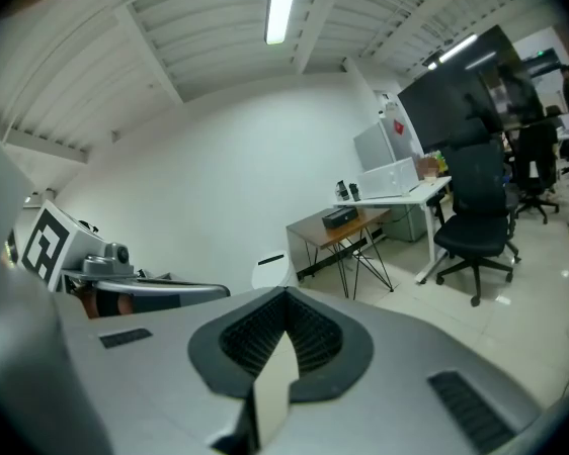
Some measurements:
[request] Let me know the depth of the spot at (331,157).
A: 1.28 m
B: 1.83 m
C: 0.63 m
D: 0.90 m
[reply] B
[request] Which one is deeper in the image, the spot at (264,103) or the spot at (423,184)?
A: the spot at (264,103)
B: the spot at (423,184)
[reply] A
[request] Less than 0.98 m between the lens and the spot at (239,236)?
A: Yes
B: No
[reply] B
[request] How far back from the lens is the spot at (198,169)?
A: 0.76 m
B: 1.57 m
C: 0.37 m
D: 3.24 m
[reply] B
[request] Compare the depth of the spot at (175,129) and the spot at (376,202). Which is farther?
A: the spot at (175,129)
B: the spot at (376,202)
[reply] A
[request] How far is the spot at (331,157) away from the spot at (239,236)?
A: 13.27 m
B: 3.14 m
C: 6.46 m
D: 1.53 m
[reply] D
